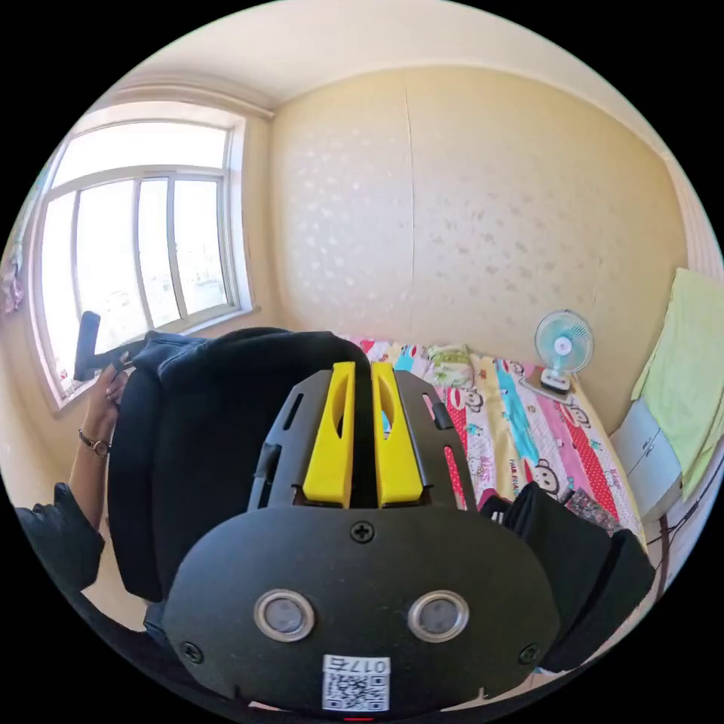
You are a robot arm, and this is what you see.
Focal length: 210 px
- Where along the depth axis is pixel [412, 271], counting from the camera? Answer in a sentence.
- Relative to the camera, pixel [412, 271] sits at a depth of 1.43 meters.
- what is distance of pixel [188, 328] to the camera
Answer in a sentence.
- Along the camera's viewing axis, pixel [188, 328] is 1.30 meters out.
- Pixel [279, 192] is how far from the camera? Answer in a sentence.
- Pixel [279, 192] appears at a camera distance of 1.48 meters.
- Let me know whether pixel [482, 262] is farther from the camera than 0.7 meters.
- Yes.
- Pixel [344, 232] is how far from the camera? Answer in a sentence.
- Along the camera's viewing axis, pixel [344, 232] is 1.48 meters out.
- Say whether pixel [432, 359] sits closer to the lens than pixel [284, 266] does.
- Yes.
